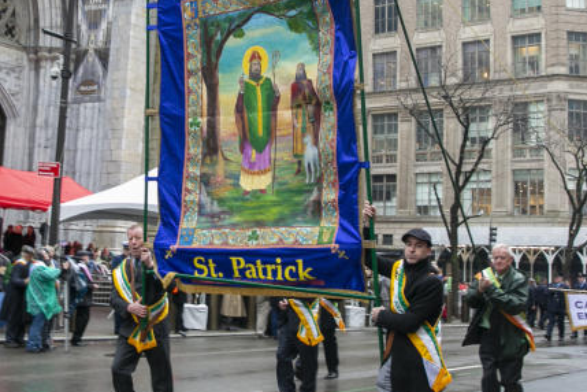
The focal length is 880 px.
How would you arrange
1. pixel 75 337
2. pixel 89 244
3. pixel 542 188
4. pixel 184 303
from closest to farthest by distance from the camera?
pixel 75 337, pixel 184 303, pixel 89 244, pixel 542 188

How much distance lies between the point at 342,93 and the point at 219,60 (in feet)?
4.10

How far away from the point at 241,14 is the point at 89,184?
22.2 meters

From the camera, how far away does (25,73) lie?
28003mm

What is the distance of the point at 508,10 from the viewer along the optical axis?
49732 mm

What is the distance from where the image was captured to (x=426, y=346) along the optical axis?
614 centimetres

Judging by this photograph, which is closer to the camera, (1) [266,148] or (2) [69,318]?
(1) [266,148]

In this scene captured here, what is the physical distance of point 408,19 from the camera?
5350 centimetres

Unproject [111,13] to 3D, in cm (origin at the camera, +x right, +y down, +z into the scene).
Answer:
(-607, -610, 2878)

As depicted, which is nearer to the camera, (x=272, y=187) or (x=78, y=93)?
(x=272, y=187)

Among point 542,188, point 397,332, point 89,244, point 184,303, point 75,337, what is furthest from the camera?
point 542,188

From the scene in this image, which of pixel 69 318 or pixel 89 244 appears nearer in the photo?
pixel 69 318

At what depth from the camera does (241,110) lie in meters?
7.40

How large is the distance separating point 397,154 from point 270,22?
44.7 m

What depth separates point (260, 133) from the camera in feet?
23.9

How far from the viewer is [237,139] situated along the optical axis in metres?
7.38

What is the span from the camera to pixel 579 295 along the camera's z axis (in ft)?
79.6

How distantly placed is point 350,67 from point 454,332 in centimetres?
2135

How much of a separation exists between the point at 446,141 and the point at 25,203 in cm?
3225

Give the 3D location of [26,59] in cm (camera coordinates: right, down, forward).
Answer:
(-874, -445, 2801)

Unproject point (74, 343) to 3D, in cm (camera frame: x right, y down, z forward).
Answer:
(-416, 280, 1663)

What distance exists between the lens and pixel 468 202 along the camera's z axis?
50246mm

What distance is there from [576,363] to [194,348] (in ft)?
23.8
